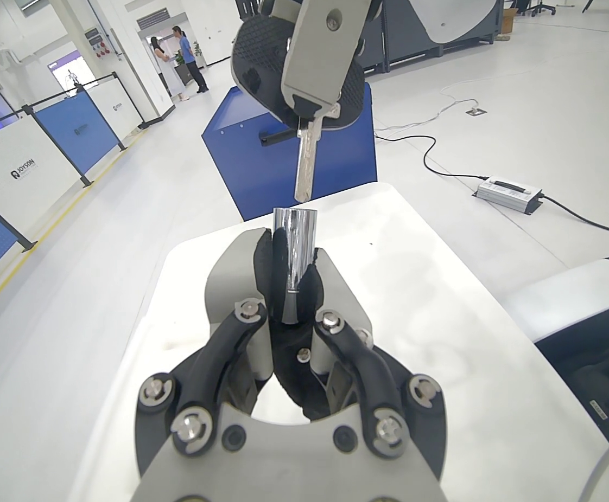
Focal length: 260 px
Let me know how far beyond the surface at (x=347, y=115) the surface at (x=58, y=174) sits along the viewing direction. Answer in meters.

~3.1 metres

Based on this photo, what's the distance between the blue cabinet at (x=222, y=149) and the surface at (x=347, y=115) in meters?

~0.6 metres

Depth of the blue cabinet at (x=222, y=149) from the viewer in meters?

~0.6 metres

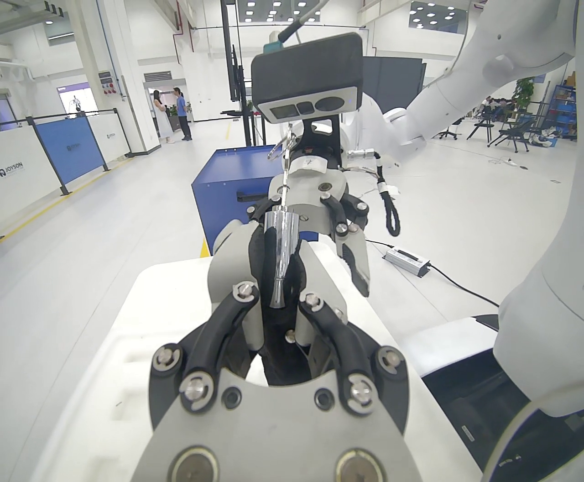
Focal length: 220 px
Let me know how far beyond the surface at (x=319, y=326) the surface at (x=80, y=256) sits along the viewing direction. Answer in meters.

~1.8 metres

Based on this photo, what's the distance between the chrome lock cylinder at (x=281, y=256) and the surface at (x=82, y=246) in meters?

~2.7 metres

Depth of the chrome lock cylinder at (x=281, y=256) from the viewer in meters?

~0.1 metres

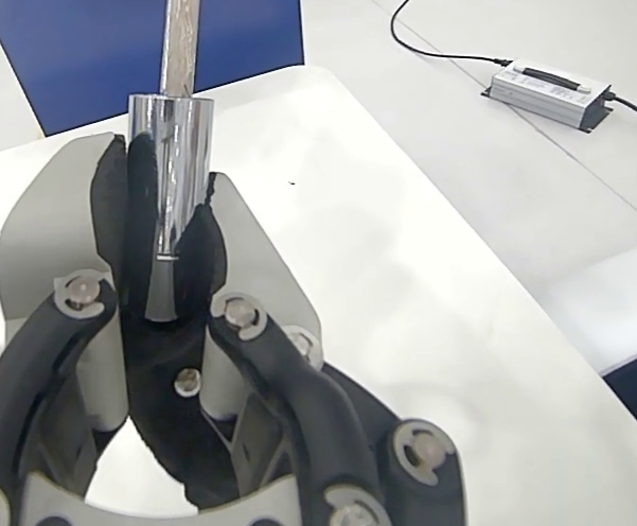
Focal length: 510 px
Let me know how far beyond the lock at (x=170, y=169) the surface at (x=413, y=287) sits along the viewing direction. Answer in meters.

~0.3 metres

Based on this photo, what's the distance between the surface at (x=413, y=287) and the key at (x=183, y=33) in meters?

~0.4 metres

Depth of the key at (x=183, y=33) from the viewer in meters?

~0.1 metres

